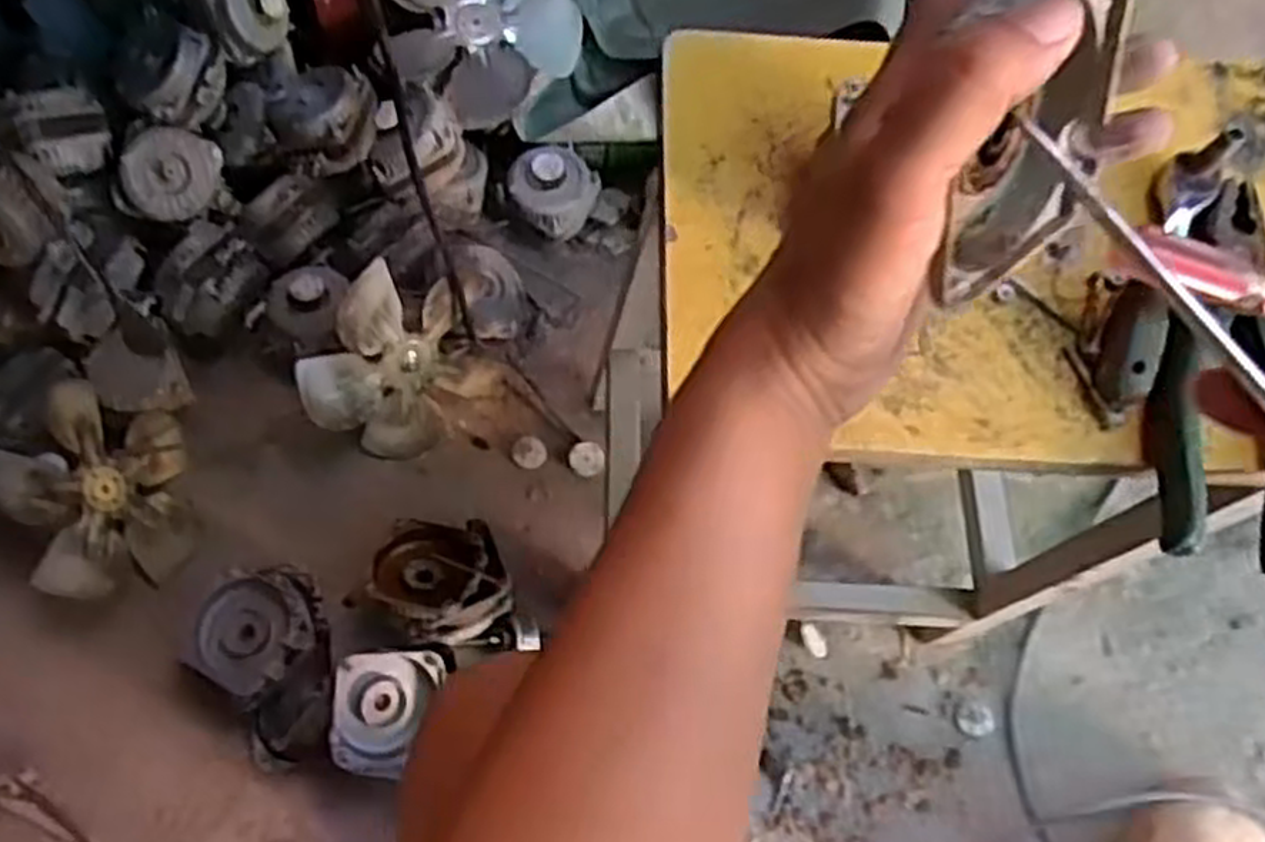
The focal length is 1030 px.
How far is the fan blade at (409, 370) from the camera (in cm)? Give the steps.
Opposite edges: (310, 420), (448, 282)
Real size: about 16.9 cm
Size in the image = sqrt((448 - 310)^2 + (420 - 282)^2) = 195 px
Distance = focal length * real size / size in the image = 1030 * 16.9 / 195 = 89.3 cm
